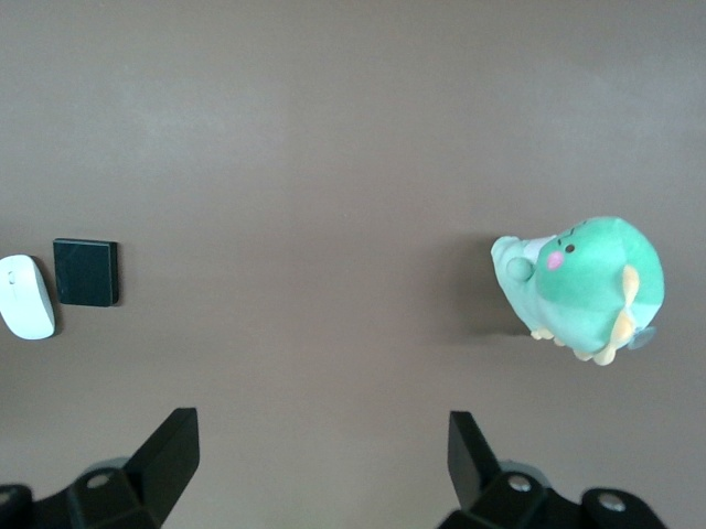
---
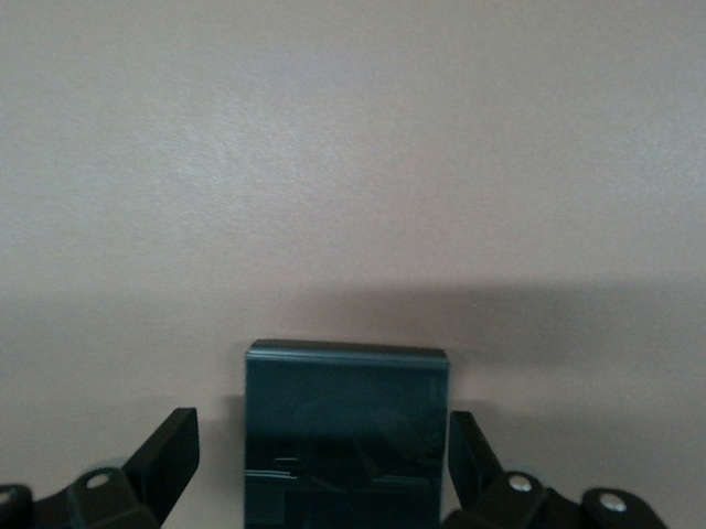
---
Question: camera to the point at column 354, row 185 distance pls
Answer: Roughly 164 mm from the viewpoint.

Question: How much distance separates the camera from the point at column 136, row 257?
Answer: Maybe 171 mm.

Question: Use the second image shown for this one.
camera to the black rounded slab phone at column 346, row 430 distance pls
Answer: The depth is 155 mm.

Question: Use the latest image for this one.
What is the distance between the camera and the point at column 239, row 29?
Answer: It's roughly 163 mm from the lens.

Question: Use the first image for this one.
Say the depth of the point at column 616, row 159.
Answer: Approximately 508 mm.

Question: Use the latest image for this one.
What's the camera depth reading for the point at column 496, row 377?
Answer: That's 165 mm.

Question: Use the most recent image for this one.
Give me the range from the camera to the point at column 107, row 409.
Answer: Depth: 175 mm.

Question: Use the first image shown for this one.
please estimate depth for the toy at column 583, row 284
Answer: I'd say 363 mm.

